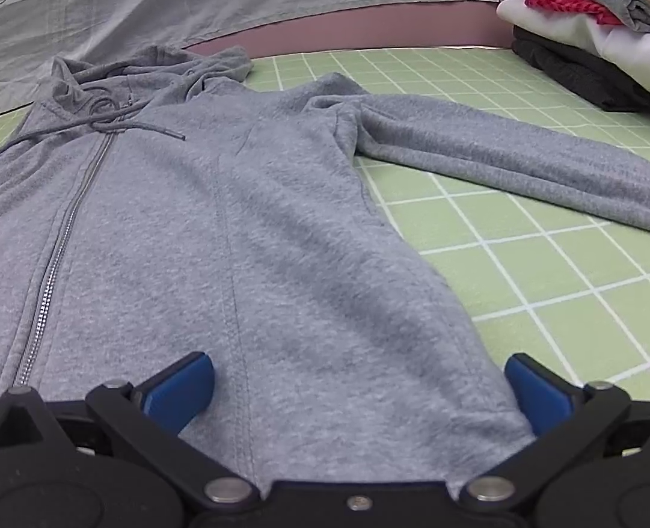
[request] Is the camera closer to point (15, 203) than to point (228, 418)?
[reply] No.
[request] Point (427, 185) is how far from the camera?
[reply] 26.3 centimetres.
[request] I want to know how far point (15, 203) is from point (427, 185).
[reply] 28.0 centimetres.
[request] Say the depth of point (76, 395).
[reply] 14.3 centimetres.
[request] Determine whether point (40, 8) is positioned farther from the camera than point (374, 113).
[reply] Yes.
